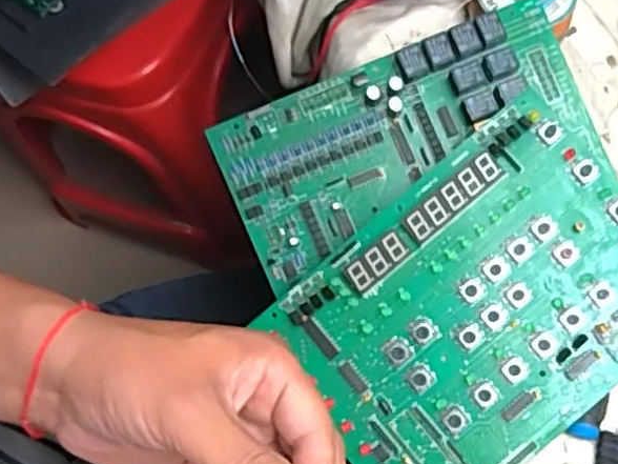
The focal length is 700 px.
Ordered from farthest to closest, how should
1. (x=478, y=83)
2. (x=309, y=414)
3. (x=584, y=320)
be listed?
(x=478, y=83) → (x=584, y=320) → (x=309, y=414)

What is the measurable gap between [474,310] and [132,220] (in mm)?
770

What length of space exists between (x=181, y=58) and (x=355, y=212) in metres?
0.42

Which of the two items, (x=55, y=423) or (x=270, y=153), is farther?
(x=270, y=153)

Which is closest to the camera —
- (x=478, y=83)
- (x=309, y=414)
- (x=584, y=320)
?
(x=309, y=414)

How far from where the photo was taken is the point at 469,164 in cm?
39.1

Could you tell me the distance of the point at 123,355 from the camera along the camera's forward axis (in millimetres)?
296

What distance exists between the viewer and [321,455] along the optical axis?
294 millimetres

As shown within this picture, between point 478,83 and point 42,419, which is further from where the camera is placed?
point 478,83

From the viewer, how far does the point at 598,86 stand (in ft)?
1.52

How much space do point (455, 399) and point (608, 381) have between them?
0.09 metres

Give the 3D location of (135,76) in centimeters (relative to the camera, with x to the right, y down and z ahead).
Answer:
(-17.7, -16.1, 76.9)

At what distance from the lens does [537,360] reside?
37.5 centimetres

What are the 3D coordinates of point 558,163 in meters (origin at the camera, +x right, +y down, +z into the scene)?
(0.143, -0.039, 0.387)

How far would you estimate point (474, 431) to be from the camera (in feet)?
1.23

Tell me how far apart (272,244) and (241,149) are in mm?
62

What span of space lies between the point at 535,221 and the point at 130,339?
22.5cm

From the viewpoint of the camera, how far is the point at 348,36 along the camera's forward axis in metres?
0.50

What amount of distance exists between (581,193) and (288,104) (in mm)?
188

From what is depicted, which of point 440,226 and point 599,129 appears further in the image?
point 599,129

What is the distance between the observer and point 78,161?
3.860 ft

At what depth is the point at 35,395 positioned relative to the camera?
311 millimetres

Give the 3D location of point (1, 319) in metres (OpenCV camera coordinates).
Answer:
(-0.127, 0.037, 0.312)
